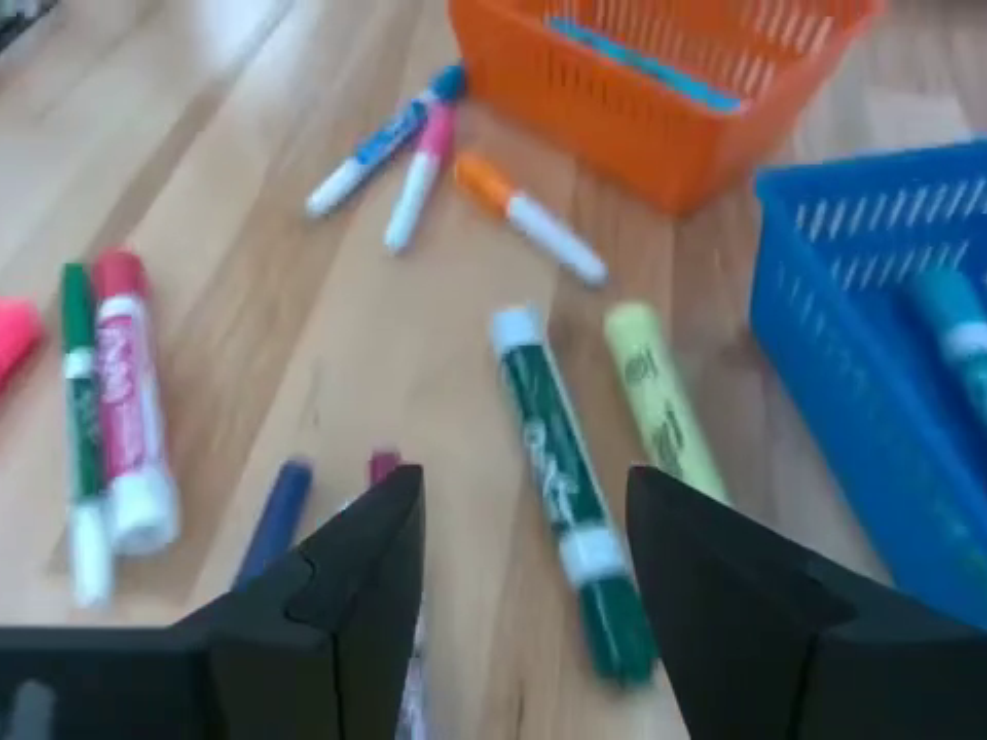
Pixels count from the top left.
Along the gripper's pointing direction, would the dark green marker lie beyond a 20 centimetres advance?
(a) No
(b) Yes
(a)
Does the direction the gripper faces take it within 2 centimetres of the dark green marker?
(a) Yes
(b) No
(b)
